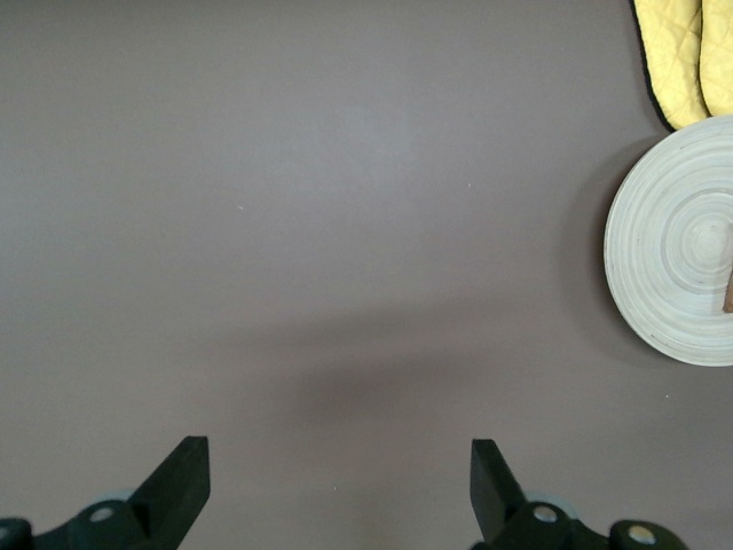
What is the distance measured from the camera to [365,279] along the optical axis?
1.806ft

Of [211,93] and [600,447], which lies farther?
[600,447]

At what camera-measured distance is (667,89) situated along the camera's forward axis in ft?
1.697

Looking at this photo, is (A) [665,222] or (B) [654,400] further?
(B) [654,400]

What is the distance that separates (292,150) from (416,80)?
0.169 meters

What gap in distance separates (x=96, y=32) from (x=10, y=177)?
202 millimetres

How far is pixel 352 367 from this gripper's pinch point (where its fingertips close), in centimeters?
40.6

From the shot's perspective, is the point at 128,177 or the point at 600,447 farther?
the point at 600,447

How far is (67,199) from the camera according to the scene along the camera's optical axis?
1.761 ft

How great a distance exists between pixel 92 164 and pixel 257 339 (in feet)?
0.953

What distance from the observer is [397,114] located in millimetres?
529

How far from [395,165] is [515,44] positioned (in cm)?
20.1

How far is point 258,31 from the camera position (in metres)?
0.514

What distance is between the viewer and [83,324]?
1.828 feet

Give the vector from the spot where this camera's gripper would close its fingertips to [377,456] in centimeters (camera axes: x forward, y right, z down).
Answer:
(42.1, 2.0, 17.1)

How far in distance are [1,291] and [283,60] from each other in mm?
452

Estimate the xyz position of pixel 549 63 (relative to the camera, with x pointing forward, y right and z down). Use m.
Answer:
(0.525, 0.214, -0.258)

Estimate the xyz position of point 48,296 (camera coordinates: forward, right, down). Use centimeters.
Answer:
(55.2, -40.3, 2.0)

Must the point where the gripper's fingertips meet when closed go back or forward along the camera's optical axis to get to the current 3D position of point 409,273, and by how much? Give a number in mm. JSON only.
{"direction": "forward", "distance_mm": 388}

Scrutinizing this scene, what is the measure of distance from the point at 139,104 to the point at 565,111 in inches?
20.10

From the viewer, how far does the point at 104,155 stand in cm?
53.0

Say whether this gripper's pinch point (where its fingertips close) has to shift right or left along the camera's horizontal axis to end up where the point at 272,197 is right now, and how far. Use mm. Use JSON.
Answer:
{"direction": "left", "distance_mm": 108}

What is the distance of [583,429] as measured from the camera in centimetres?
58.5

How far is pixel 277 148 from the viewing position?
531 millimetres

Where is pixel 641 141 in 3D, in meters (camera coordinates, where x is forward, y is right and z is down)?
(0.540, 0.334, -0.170)
